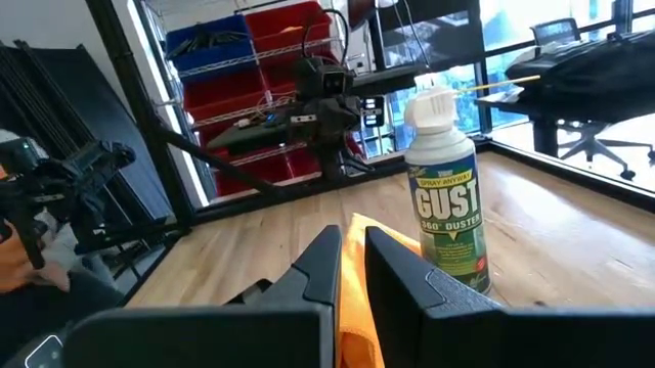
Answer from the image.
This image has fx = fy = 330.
Depth reading at pixel (513, 73) in cm? 138.4 cm.
camera to pixel (340, 211) distance pls
In cm, please. 63.3 cm.
camera to pixel (244, 273) distance pls
In cm, please. 50.0 cm.
Pixel (604, 328): less than 7 cm from camera? Yes.
Along the viewing direction, how far away is pixel (439, 176) in cm? 28.3 cm.
For this image, determine the depth of pixel (209, 54). In cm, please. 212.4 cm.
